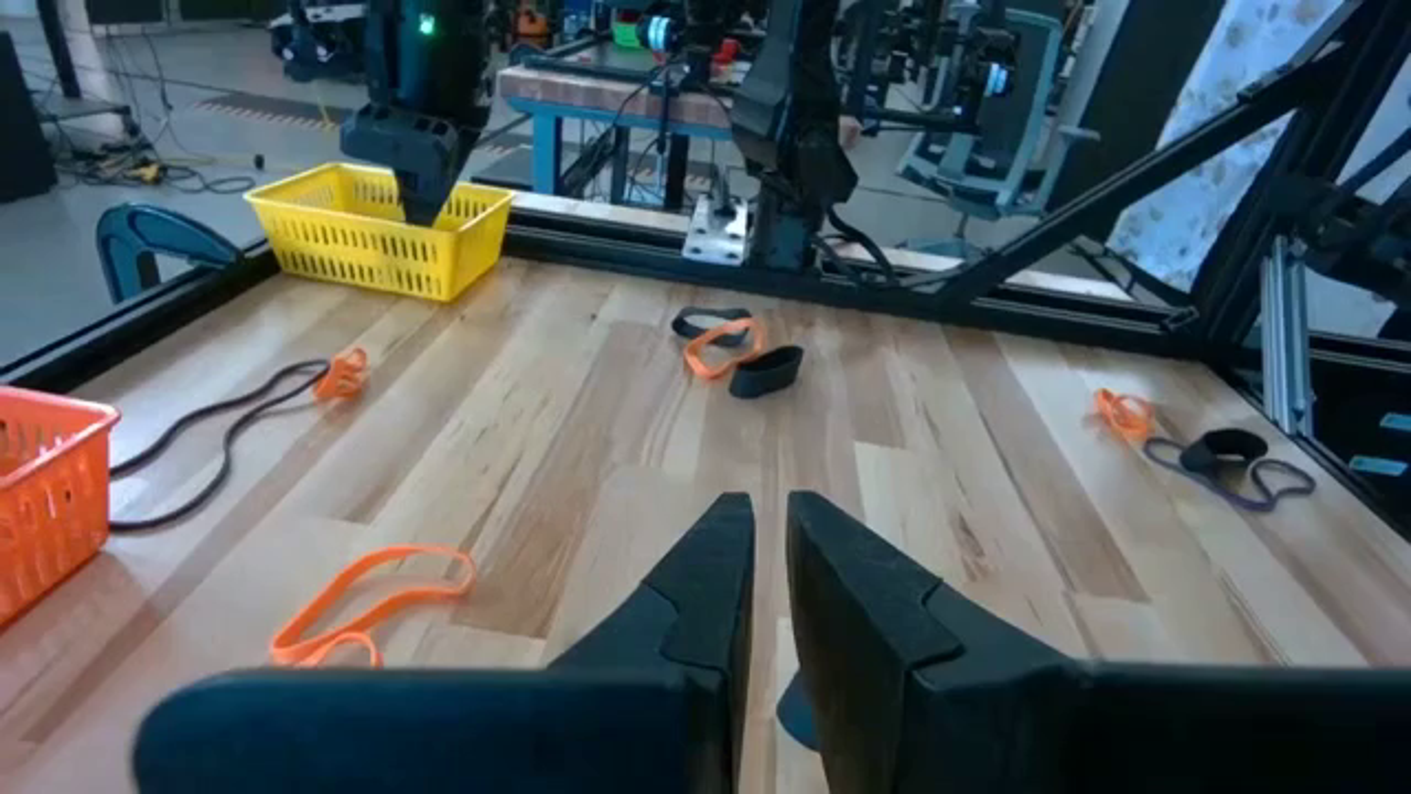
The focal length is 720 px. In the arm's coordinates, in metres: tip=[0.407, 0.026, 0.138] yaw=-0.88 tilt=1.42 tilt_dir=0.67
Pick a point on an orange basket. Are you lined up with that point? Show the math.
Orange basket: pixel (56, 428)
Spot straight below the gripper: below the picture
Gap right in the picture ≈ -0.242 m
Gap up in the picture ≈ 0.137 m
Picture right, in the arm's axes = (cos(yaw), sin(yaw)) = (cos(-0.88), sin(-0.88)) = (0.637, -0.771)
Picture up, in the arm's axes = (-sin(yaw), cos(yaw)) = (0.771, 0.637)
Move = gap right * picture right + gap up * picture up = -0.242 * (0.637, -0.771) + 0.137 * (0.771, 0.637) = (-0.049, 0.274) m
Goal = tip + move = (0.407, 0.026) + (-0.049, 0.274) = (0.358, 0.300) m
Length of the move = sqrt((-0.049)^2 + 0.274^2) = 0.278 m
Lined up (within 0.02 m)? 0.278 >= 0.02, so no
